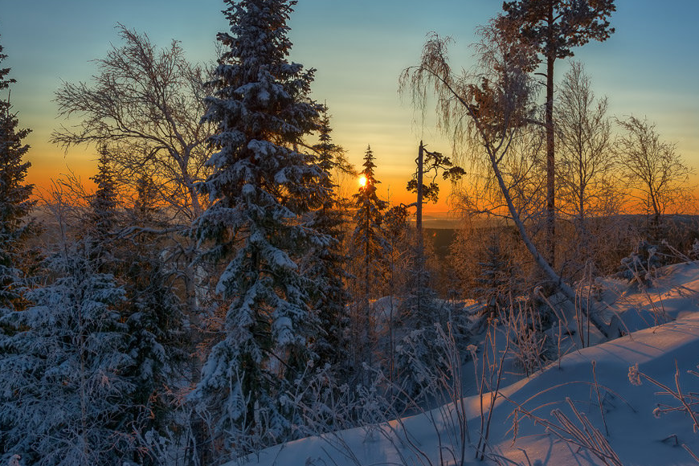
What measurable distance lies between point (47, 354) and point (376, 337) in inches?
485

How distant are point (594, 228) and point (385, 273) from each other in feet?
43.4

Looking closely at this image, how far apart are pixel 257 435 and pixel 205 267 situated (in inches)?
362

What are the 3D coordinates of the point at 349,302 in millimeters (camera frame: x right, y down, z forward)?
(92, 2982, 20189)

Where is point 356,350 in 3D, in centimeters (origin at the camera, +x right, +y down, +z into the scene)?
(36, 492, 1968)

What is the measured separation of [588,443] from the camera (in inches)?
77.0

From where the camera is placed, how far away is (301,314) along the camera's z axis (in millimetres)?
10601

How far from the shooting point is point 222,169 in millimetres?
10783

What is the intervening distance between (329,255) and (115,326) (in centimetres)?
775

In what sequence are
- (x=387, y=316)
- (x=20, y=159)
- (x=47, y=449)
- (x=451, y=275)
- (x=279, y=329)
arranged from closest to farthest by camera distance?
(x=279, y=329) → (x=47, y=449) → (x=20, y=159) → (x=387, y=316) → (x=451, y=275)

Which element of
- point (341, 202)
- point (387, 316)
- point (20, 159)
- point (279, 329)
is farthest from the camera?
point (387, 316)

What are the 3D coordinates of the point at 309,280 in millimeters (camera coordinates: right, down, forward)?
(-929, 1154, 11521)

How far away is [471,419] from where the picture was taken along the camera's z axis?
312 centimetres

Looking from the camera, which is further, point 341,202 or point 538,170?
point 341,202

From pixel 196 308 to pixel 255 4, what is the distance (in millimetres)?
9153

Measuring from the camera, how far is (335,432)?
11.0 feet

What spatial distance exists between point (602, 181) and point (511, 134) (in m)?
3.45

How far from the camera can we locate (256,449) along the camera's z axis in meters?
3.59

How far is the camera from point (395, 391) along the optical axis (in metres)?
3.75

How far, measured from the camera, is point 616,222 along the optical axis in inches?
450

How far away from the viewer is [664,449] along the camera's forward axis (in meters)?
2.09

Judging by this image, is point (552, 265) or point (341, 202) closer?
point (552, 265)
